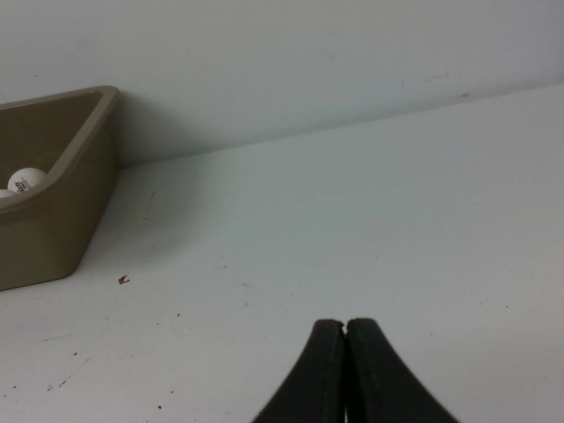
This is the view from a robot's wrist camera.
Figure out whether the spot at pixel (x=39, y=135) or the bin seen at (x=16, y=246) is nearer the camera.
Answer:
the bin seen at (x=16, y=246)
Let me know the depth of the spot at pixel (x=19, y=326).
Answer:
roughly 0.408 m
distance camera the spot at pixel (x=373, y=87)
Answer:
roughly 0.570 m
